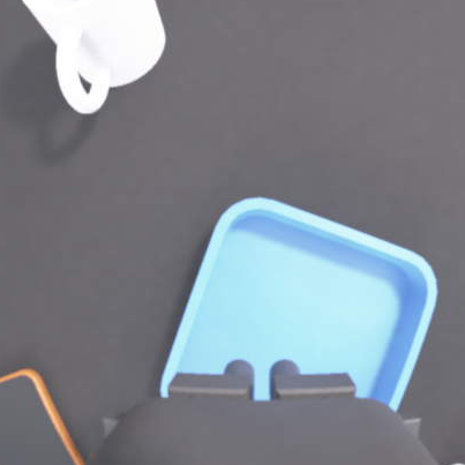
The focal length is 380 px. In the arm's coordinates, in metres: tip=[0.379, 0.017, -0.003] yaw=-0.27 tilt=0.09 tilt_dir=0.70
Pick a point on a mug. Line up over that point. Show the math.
Mug: at (99, 19)
Spot straight below the gripper: (255, 345)
Gap right in the image ≈ -0.080 m
Gap up in the image ≈ 0.167 m
Image right, in the arm's axes = (cos(yaw), sin(yaw)) = (cos(-0.27), sin(-0.27)) = (0.964, -0.267)
Image up, in the arm's axes = (-sin(yaw), cos(yaw)) = (0.267, 0.964)
Move = gap right × image right + gap up × image up = -0.080 × (0.964, -0.267) + 0.167 × (0.267, 0.964) = (-0.033, 0.182) m
New position = tip + move = (0.379, 0.017) + (-0.033, 0.182) = (0.346, 0.199) m
Distance to move = √((-0.033)² + 0.182²) = 0.185 m
Already lined up (within 0.02 m)? 0.185 ≥ 0.02, so no
